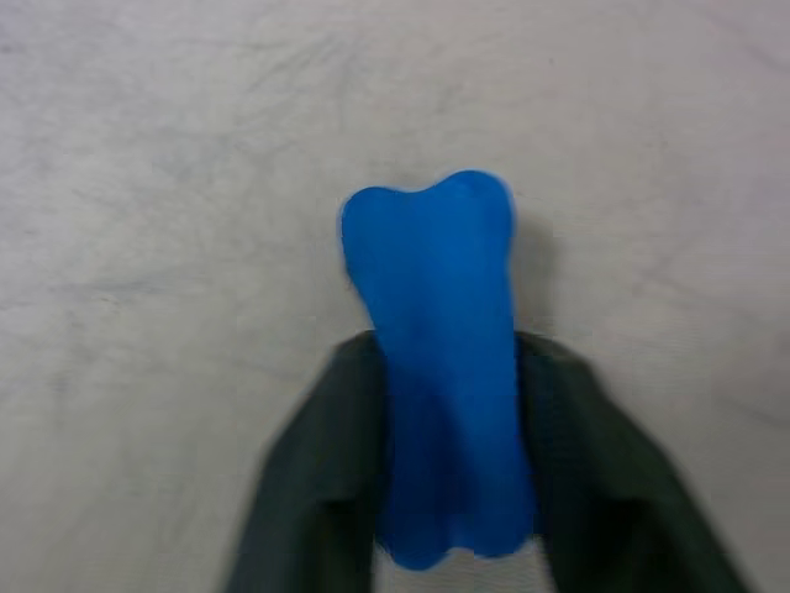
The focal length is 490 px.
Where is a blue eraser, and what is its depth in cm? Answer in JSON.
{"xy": [426, 252], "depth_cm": 9.5}
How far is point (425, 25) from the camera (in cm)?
13.5
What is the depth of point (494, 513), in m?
0.082
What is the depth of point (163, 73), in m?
0.132
